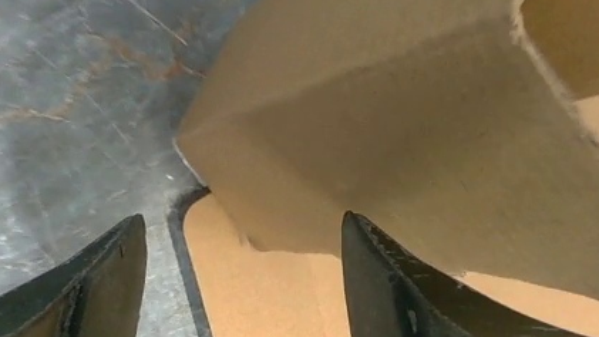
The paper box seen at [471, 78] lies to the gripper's right.
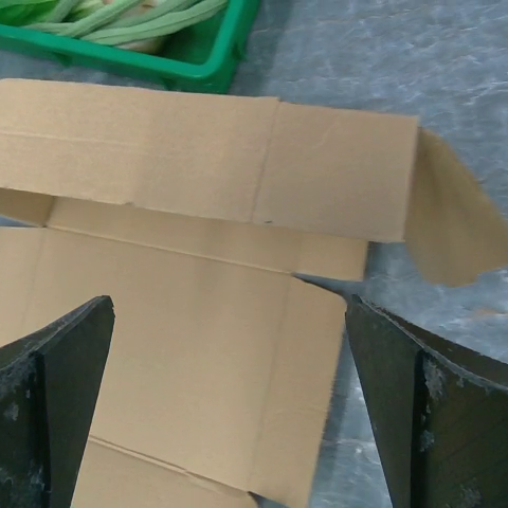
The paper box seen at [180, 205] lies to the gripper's left.
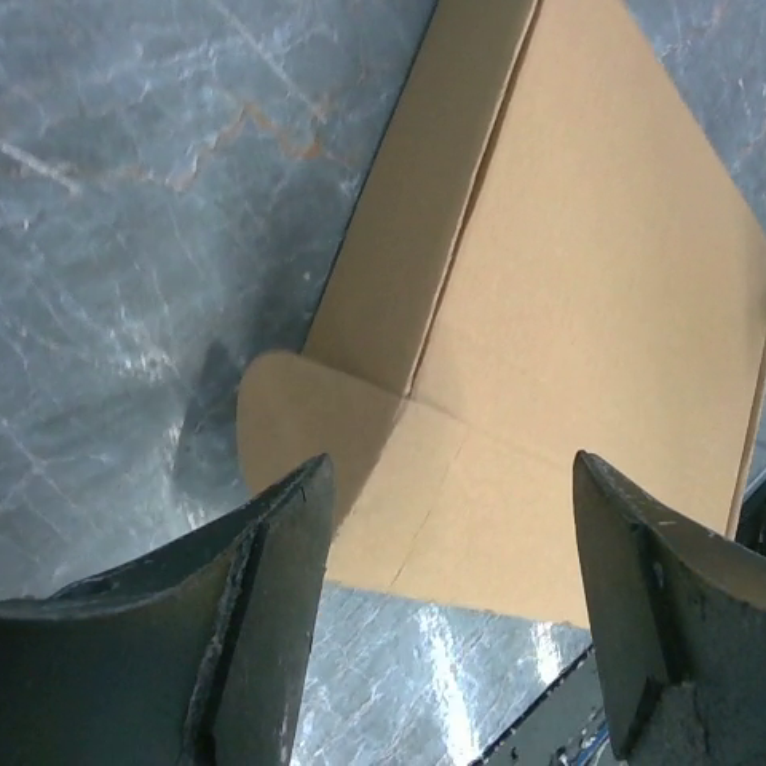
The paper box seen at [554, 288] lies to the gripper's right.
